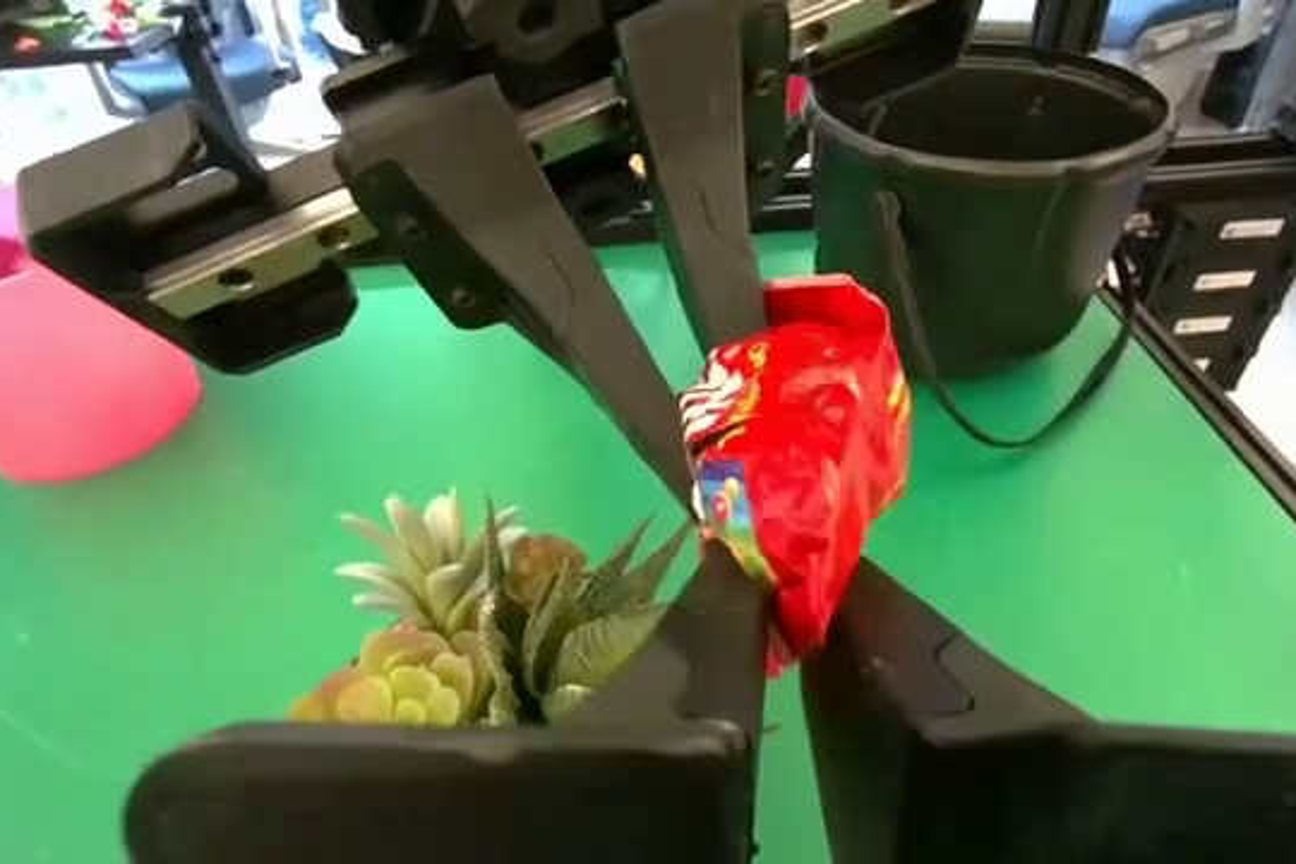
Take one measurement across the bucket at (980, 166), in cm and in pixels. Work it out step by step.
Real span ≈ 15.7 cm
Edge pixels: (811, 126), (1100, 272)
Span in pixels = √((1100 − 811)² + (272 − 126)²) = 324 px
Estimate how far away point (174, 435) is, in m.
0.436
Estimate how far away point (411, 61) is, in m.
0.132
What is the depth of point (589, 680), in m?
0.193
